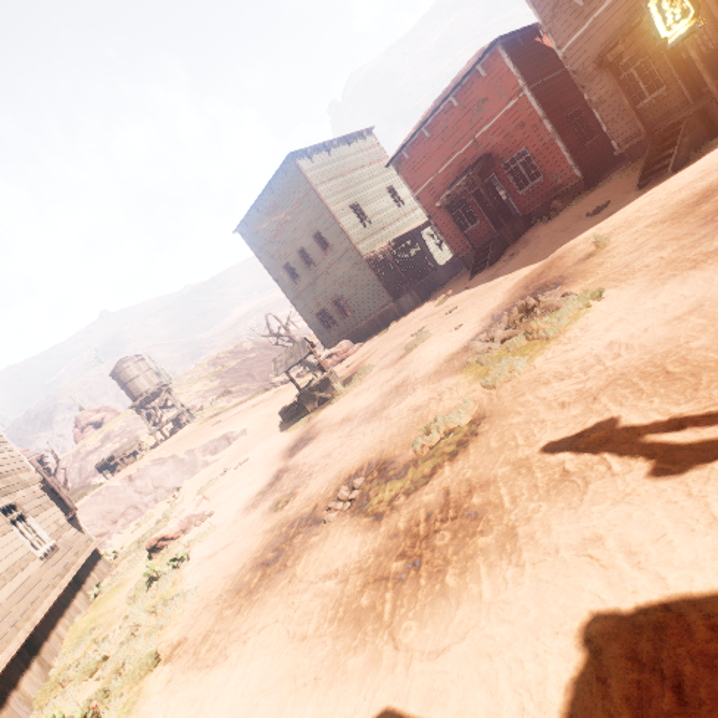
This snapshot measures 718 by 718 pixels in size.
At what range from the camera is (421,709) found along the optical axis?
2881 mm

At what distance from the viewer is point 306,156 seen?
1086 inches

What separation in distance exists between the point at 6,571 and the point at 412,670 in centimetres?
1038

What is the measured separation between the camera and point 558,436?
461cm

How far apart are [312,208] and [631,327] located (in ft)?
80.5

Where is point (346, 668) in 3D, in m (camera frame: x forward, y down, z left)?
(3.66, 2.41, 0.09)

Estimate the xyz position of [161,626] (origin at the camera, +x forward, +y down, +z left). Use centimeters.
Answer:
(727, 406, 300)

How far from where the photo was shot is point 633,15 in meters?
13.2

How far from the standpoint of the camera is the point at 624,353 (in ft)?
17.0

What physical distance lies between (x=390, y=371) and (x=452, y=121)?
14.0 m

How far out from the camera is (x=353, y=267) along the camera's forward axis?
2837cm

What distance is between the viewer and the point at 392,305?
27974 mm

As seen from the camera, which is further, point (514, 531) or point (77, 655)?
point (77, 655)

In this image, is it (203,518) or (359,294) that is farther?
(359,294)

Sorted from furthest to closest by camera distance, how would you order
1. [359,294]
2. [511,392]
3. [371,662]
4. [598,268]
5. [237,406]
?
[237,406]
[359,294]
[598,268]
[511,392]
[371,662]

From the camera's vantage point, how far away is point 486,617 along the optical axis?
3.18 m

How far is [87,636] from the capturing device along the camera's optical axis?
949 centimetres

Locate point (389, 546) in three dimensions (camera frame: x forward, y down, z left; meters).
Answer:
(4.92, 1.97, -0.33)

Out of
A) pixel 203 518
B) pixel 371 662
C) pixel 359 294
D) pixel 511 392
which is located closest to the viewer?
pixel 371 662

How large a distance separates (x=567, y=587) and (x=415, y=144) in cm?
2368

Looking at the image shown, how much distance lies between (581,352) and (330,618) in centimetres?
433

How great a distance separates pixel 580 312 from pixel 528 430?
128 inches

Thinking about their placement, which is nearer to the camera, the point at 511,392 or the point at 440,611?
the point at 440,611
